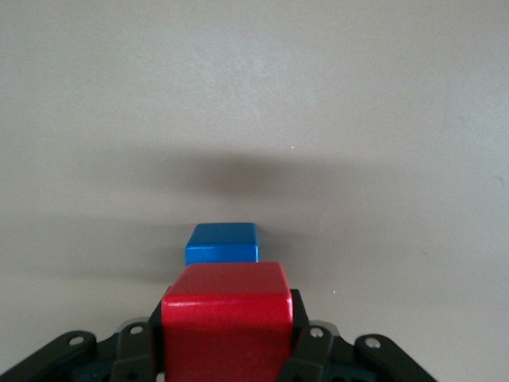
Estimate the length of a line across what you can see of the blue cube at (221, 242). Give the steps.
Physical span ≈ 4.8 cm
Endpoints: (187, 244), (257, 241)
Span in pixels = √((257 - 187)² + (244 - 241)²) = 70 px
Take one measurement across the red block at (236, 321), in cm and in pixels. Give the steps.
Physical span ≈ 4.9 cm
Endpoints: (162, 321), (292, 321)
Span in pixels = 292 - 162 = 130 px
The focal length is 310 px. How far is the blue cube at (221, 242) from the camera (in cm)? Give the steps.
Depth = focal length × physical span / span in pixels = 310 × 4.8 / 70 = 21.3 cm
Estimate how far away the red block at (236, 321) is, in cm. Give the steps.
Depth = focal length × physical span / span in pixels = 310 × 4.9 / 130 = 11.7 cm
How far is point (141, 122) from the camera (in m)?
0.233
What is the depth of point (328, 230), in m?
0.257
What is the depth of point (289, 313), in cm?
11.5
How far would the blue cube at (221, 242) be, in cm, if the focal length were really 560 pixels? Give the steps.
Depth = focal length × physical span / span in pixels = 560 × 4.8 / 70 = 38.4 cm
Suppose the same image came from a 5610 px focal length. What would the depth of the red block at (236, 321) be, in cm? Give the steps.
Depth = focal length × physical span / span in pixels = 5610 × 4.9 / 130 = 211.5 cm
